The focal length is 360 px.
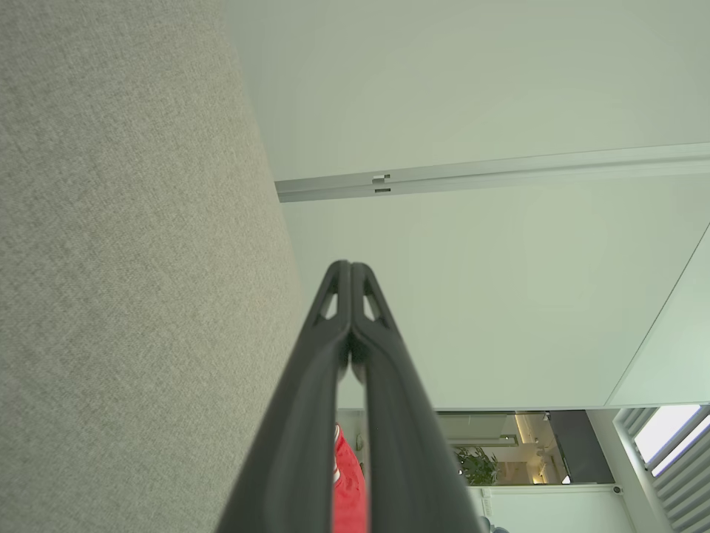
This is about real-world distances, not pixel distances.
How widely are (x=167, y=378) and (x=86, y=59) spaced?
0.166m

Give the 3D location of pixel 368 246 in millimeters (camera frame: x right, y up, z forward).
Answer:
(32, 49, 867)

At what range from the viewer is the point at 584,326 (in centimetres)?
101.5

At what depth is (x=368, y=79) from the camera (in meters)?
0.619

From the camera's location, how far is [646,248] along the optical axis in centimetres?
84.5

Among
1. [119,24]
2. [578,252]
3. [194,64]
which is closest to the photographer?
[119,24]

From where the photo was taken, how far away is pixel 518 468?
3.136m

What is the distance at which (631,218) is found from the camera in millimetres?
792

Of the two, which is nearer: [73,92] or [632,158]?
[73,92]

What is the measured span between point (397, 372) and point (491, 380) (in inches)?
49.19

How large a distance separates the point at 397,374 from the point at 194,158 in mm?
221

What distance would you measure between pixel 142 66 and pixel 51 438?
18.5 cm

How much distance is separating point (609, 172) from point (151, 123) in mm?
822

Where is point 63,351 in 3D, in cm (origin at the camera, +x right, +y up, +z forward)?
(-11.9, -3.5, 13.9)

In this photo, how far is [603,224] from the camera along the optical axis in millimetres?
807

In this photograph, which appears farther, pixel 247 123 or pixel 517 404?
pixel 517 404

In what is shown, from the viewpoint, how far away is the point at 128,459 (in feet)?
0.563

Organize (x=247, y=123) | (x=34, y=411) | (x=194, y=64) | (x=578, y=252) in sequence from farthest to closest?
(x=578, y=252) > (x=247, y=123) > (x=194, y=64) > (x=34, y=411)

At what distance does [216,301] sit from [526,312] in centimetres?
92.8

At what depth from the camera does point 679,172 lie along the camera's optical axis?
0.715m

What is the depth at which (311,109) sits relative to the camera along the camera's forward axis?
0.655m

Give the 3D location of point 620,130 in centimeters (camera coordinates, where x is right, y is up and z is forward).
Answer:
(48.8, 25.0, 66.3)
